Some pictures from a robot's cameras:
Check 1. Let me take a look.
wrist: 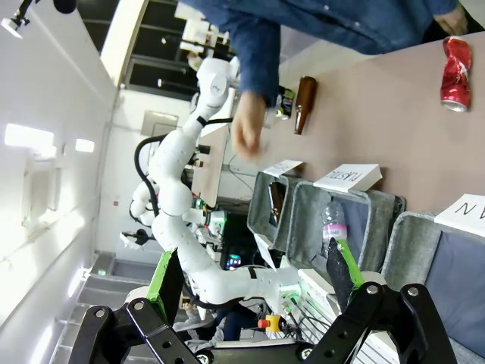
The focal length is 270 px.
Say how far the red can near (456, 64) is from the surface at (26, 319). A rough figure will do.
335 centimetres
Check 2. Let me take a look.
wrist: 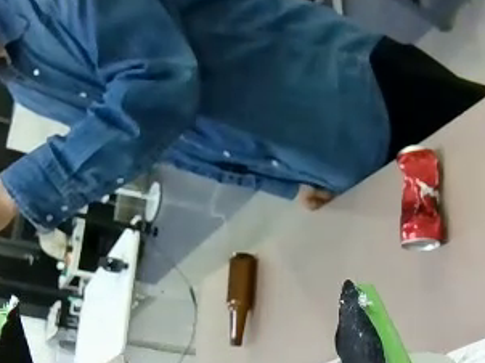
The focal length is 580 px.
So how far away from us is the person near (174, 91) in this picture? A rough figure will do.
77 centimetres
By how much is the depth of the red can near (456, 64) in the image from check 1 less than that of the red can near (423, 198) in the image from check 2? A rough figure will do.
39 centimetres
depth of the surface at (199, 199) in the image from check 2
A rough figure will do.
416 centimetres
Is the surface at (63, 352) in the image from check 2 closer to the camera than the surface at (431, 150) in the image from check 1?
no
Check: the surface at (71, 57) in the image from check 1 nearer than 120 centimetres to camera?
no
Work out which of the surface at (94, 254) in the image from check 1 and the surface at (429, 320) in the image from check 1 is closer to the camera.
the surface at (429, 320) in the image from check 1
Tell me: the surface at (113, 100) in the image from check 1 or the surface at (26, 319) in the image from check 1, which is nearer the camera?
the surface at (26, 319) in the image from check 1
